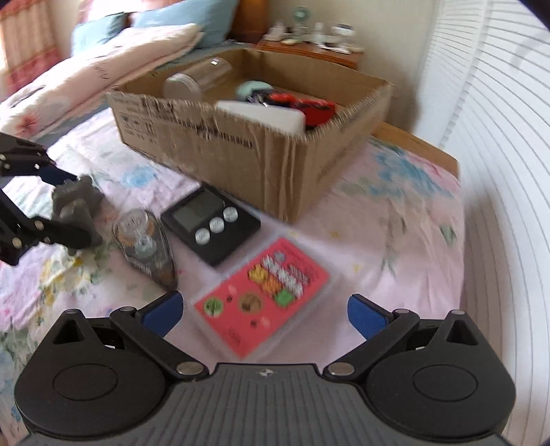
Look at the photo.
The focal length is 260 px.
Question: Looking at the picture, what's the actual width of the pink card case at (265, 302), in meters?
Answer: 0.04 m.

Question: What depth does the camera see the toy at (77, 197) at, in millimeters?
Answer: 170 mm.

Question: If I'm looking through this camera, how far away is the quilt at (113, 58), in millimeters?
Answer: 610 mm.

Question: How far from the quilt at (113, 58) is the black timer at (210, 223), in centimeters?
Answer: 88 cm.

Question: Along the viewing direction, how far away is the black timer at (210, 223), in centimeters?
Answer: 19 cm.

